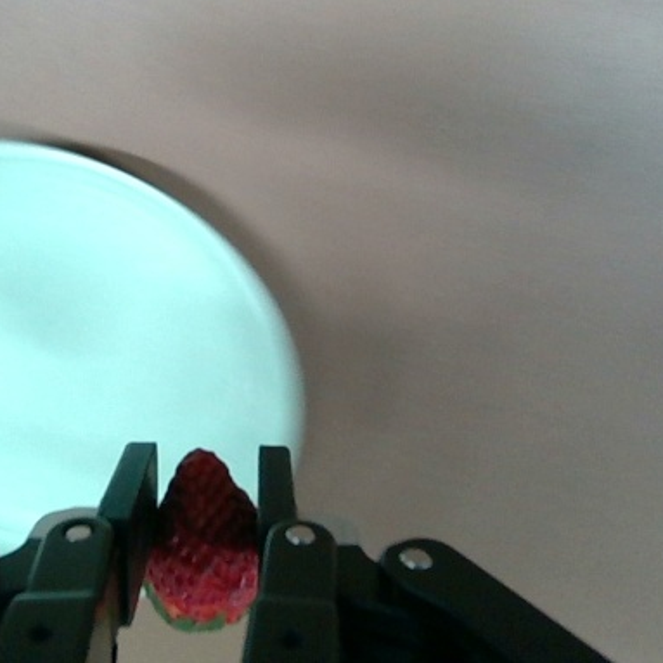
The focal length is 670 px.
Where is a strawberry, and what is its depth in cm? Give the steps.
Location: (203, 542)
Endpoints: (202, 449), (202, 627)
Size in the image = 627 - 449 = 178 px
Real size ≈ 3.7 cm
Depth = focal length · real size / size in the image = 670 · 3.7 / 178 = 13.9 cm
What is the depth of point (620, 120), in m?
0.234
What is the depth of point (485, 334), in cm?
26.5
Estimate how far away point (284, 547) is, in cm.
11.4
